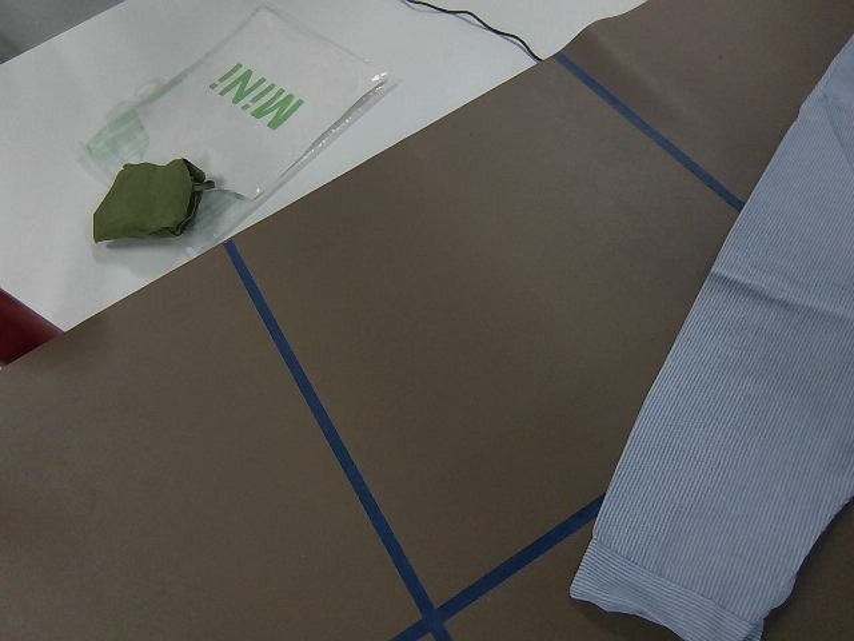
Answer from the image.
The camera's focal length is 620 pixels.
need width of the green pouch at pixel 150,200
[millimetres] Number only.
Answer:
126
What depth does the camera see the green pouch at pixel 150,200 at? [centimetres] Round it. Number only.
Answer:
77
